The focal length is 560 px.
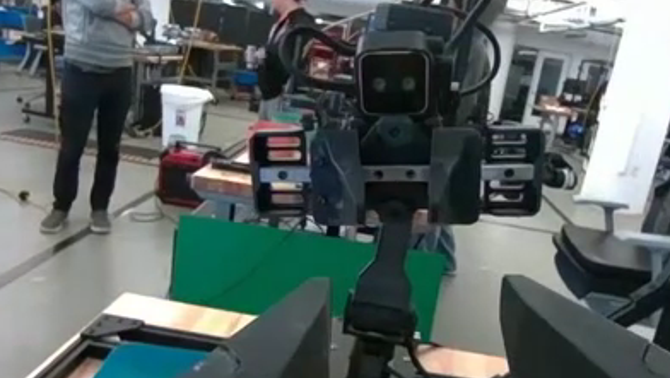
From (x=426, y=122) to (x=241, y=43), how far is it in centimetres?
542.3

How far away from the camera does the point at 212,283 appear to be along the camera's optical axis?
1.805m

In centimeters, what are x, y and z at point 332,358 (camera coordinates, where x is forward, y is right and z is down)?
(76.1, -0.3, 23.4)

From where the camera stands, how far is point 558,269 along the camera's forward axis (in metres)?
2.447

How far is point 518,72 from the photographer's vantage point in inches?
196.93

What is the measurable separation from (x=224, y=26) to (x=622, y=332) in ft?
18.881

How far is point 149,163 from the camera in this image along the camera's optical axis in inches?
200.77

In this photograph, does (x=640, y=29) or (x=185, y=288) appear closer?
(x=185, y=288)

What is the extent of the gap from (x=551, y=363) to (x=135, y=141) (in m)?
5.884

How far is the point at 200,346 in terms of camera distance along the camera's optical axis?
77.0cm

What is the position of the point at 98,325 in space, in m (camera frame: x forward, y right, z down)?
(0.776, -0.325, 0.189)

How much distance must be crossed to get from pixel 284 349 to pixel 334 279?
1665 millimetres

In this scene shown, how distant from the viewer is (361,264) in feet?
5.546

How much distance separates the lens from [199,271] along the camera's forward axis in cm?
180.7

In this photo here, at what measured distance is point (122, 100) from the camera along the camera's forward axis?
3374 mm

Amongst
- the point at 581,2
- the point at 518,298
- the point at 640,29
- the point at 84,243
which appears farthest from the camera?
the point at 581,2

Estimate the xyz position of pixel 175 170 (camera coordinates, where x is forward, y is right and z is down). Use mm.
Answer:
(3950, -1109, -129)

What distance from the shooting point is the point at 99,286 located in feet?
9.306

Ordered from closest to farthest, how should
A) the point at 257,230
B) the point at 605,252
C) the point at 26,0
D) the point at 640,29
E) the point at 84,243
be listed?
the point at 257,230
the point at 605,252
the point at 84,243
the point at 640,29
the point at 26,0

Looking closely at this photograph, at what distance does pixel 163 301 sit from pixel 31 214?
10.552 feet

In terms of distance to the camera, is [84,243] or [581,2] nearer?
[84,243]

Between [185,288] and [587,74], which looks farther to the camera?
[587,74]

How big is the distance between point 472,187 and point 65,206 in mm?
3555
